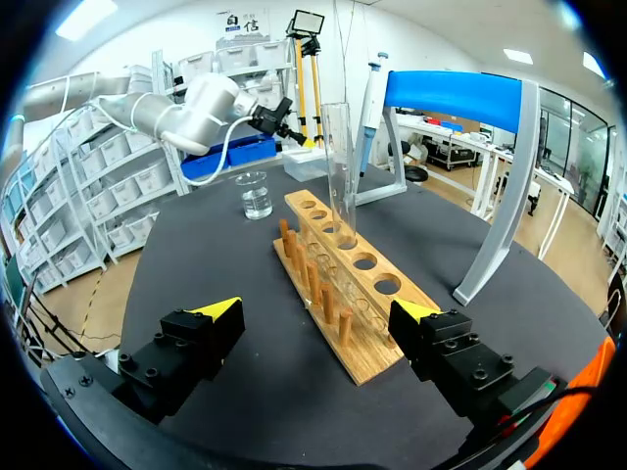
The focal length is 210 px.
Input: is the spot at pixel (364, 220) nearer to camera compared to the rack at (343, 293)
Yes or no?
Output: No.
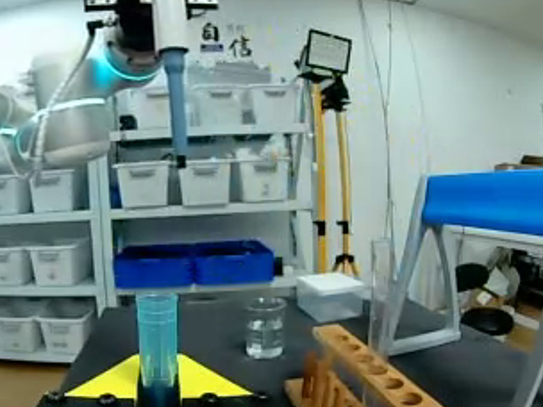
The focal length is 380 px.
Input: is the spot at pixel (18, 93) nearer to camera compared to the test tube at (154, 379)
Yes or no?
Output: No.
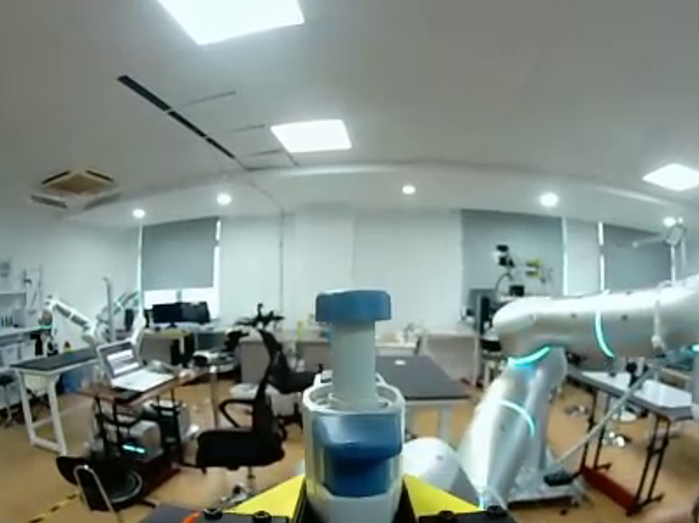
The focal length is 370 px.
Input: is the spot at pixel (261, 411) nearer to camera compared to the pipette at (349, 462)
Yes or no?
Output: No.
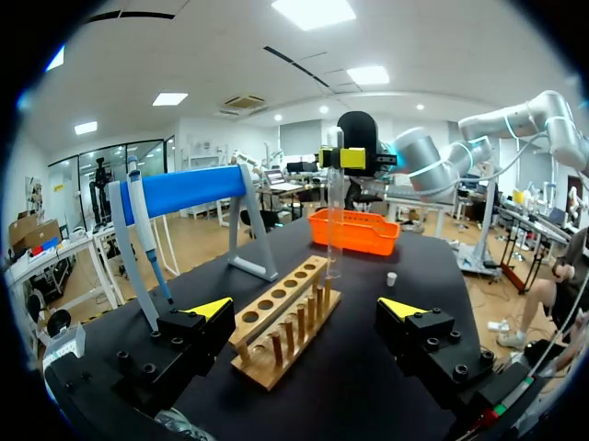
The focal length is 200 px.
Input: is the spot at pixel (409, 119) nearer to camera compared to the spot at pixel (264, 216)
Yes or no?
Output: No.
